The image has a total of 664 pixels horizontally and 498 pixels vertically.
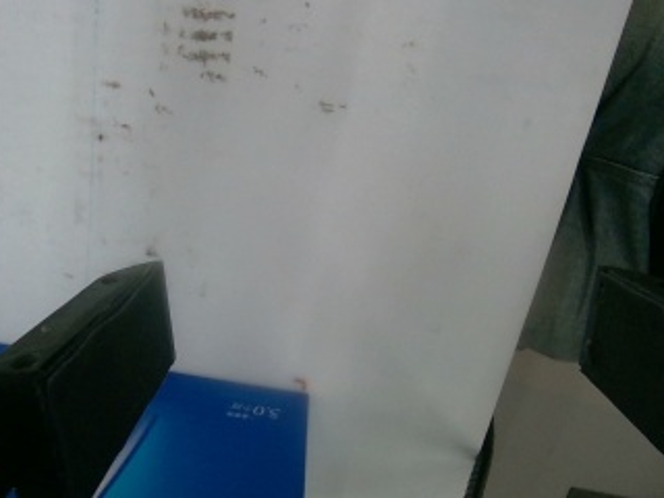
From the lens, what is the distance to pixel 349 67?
264 mm

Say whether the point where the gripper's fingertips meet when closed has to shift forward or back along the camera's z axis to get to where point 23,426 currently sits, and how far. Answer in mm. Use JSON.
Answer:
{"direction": "back", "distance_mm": 54}

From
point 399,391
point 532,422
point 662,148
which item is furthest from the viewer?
point 532,422

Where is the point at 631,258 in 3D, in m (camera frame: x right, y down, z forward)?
(0.267, 0.008, 0.400)

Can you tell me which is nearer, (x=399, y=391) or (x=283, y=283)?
(x=283, y=283)

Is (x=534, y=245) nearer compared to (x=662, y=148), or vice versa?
(x=534, y=245)

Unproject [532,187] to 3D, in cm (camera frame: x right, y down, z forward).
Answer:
(12.8, -3.9, 28.8)

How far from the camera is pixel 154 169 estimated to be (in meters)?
0.28

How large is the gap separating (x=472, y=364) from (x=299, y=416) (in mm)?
127

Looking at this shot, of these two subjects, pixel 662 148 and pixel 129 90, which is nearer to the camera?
pixel 129 90

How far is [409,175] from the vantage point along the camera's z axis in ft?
0.93

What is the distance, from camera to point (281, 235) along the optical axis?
29.1 centimetres

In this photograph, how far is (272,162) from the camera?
0.913ft

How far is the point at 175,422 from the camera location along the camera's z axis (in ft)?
0.89

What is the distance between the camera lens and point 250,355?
1.034 ft

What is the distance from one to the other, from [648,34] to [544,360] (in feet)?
2.95

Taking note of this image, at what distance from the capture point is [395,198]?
0.29m

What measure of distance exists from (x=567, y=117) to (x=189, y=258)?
25.4 centimetres

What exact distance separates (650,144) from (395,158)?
0.840ft

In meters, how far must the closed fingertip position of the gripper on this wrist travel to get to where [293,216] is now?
0.18

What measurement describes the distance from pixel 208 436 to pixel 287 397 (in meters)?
0.07

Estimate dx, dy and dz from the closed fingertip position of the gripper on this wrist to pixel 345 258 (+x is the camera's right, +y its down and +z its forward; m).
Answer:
(0.000, -0.001, 0.184)

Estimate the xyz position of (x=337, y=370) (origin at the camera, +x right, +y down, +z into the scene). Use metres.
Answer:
(0.004, 0.086, 0.321)

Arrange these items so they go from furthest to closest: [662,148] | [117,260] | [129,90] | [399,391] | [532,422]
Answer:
[532,422] → [662,148] → [399,391] → [117,260] → [129,90]

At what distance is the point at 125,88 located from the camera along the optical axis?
263 mm

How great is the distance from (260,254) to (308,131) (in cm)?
8.4

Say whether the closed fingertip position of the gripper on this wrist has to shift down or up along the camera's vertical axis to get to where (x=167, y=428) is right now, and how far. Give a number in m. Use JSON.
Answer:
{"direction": "down", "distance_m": 0.098}
